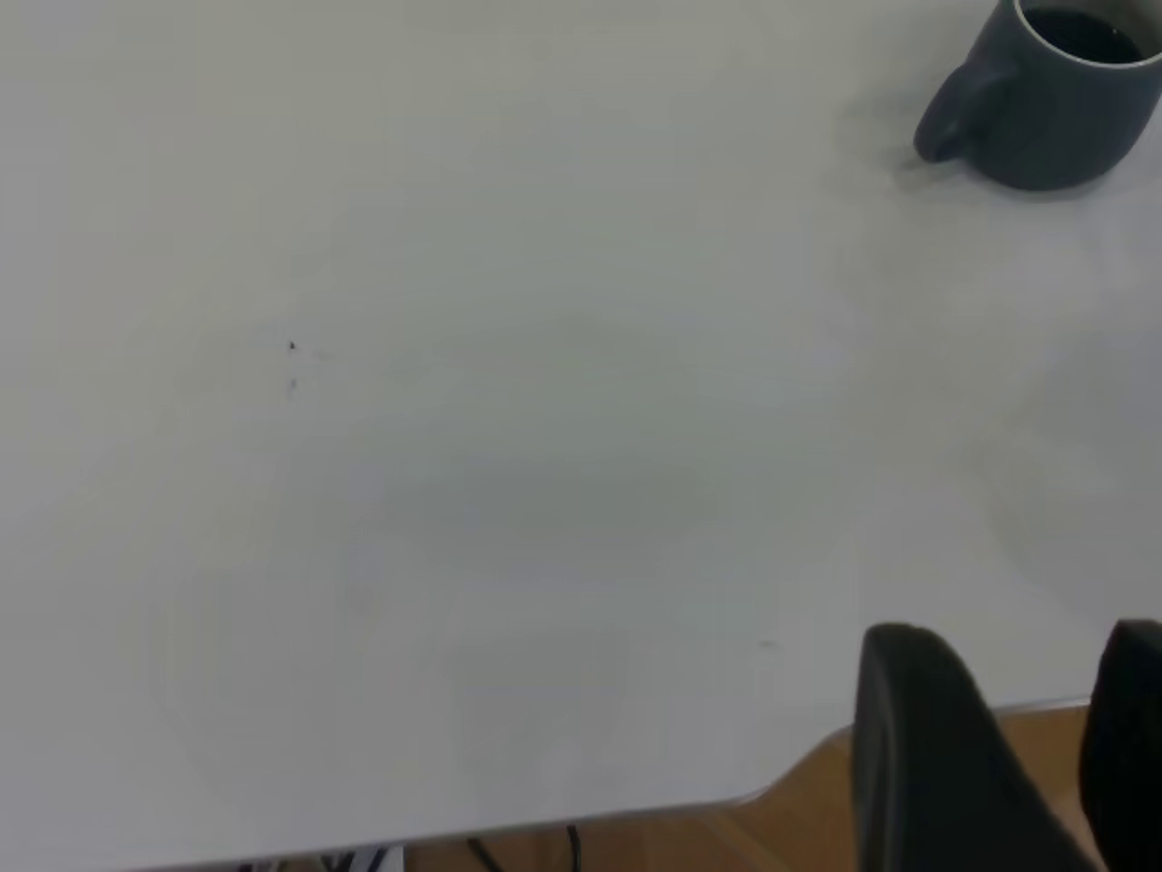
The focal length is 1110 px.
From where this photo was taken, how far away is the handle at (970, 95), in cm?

about 52.7 cm

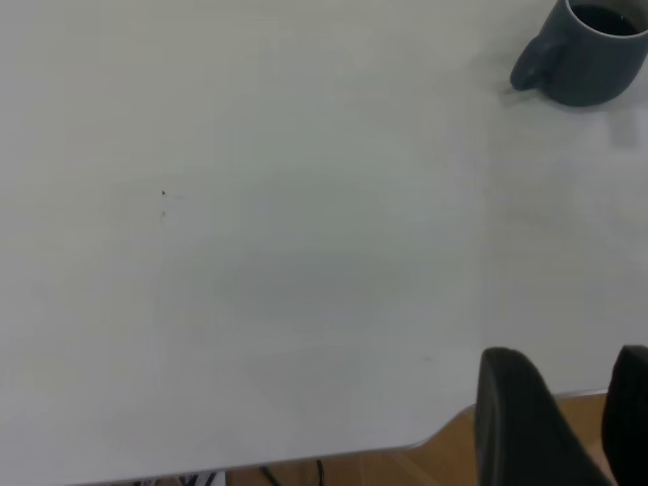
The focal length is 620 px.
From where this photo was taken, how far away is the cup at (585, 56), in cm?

about 52.0 cm

